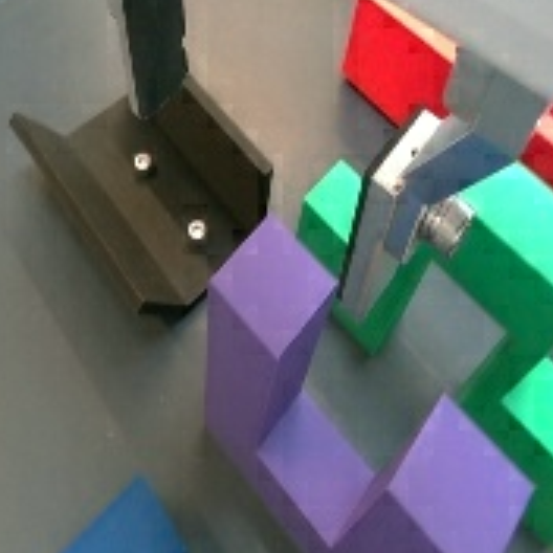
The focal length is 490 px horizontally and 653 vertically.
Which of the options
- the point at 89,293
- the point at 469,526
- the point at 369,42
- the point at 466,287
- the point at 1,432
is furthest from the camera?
the point at 369,42

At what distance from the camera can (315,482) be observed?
0.658 feet

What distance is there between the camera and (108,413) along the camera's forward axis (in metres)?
0.234

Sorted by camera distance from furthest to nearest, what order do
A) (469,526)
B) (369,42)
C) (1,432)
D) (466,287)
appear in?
(369,42)
(1,432)
(466,287)
(469,526)

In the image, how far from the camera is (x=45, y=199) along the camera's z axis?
0.921ft

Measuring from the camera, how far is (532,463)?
0.722 ft

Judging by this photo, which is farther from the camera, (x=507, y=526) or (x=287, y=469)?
(x=287, y=469)

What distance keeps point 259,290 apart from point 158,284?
4.14 inches

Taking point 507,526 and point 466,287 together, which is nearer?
point 507,526

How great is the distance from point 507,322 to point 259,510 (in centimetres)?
12.1

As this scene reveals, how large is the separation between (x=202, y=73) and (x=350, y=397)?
0.198 meters

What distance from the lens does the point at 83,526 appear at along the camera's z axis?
21.1 cm

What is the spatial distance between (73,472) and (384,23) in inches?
10.39

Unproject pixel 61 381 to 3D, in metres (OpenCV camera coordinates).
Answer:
(-0.108, 0.040, 0.237)

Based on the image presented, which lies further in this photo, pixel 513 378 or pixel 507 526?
pixel 513 378

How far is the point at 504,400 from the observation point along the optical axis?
0.217m

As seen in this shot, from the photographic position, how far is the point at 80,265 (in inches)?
10.47

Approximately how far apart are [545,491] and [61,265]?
0.823 feet

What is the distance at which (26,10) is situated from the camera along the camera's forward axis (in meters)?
0.348

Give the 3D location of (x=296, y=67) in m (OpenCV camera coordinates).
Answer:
(0.014, -0.113, 0.357)

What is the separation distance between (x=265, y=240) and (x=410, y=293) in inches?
3.90

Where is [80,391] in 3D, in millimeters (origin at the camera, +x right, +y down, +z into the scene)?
(-98, 43, 236)

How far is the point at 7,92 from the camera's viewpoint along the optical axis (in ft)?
1.024
